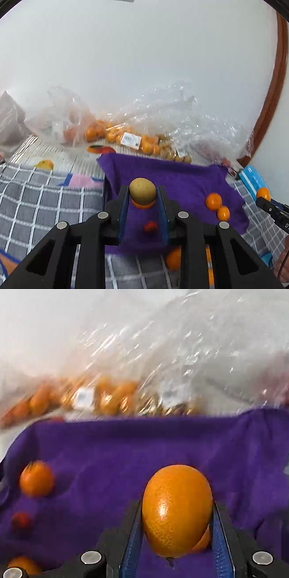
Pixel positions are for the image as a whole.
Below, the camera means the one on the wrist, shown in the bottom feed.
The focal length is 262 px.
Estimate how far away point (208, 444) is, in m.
0.318
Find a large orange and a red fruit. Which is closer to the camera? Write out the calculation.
Large orange: pixel (176, 509), depth ≈ 10.2 cm
Red fruit: pixel (21, 520), depth ≈ 23.3 cm
Depths: 10.2 < 23.3
Closer to the camera: large orange
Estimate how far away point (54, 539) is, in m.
0.234
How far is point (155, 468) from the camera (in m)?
0.306
